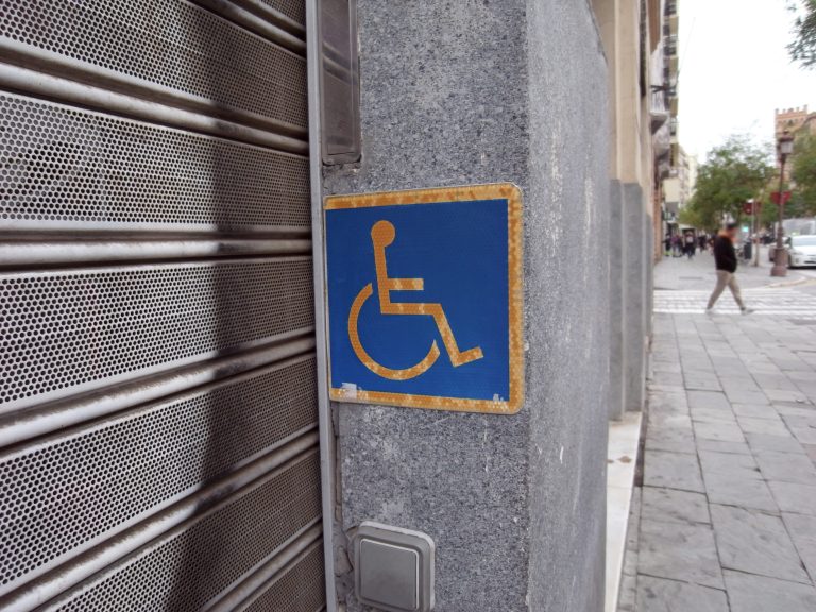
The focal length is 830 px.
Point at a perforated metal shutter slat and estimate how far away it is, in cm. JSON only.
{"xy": [211, 548], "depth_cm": 74.0}
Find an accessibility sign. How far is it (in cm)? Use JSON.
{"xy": [426, 299], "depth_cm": 80.2}
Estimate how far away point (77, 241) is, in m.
0.627
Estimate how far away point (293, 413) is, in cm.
85.1
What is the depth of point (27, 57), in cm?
59.3
